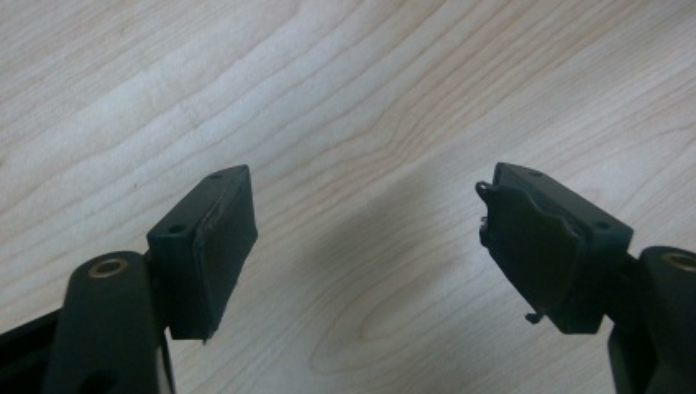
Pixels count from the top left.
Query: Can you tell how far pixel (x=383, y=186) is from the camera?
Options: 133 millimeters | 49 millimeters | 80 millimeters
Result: 133 millimeters
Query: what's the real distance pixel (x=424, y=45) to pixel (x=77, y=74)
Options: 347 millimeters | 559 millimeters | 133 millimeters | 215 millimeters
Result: 133 millimeters
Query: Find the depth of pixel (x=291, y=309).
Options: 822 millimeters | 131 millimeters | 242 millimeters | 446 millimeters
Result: 131 millimeters
